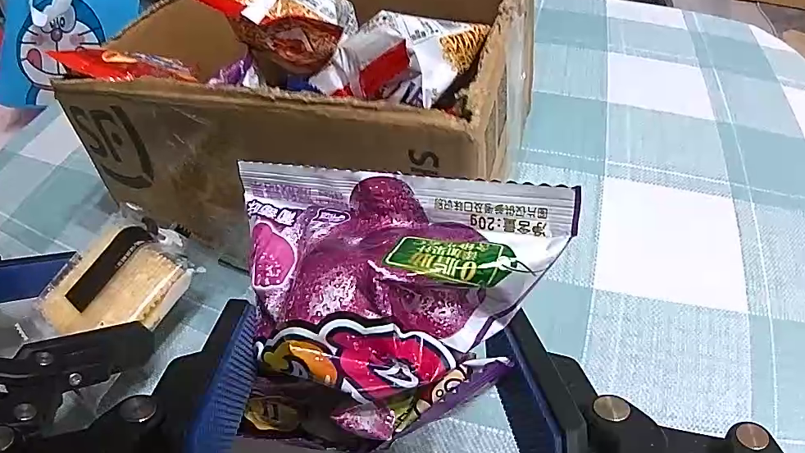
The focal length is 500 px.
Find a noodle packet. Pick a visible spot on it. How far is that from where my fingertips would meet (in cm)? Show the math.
Where the fingertips would meet: at (376, 328), depth ≈ 12.9 cm
Noodle packet: at (379, 277), depth ≈ 10.8 cm
Ahead = object depth − fingertip depth = 10.8 − 12.9 = -2.1 cm
Right of the fingertips ≈ 0.0 cm
Down from the fingertips ≈ -1.7 cm
Straight-line distance = √(ahead² + right² + down²) = √((-2.1)² + 0.0² + (-1.7)²) = 2.7 cm
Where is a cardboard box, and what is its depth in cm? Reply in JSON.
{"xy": [165, 144], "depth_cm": 19.4}
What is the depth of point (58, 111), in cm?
41.4
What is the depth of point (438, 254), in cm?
10.8
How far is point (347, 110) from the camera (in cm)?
14.3
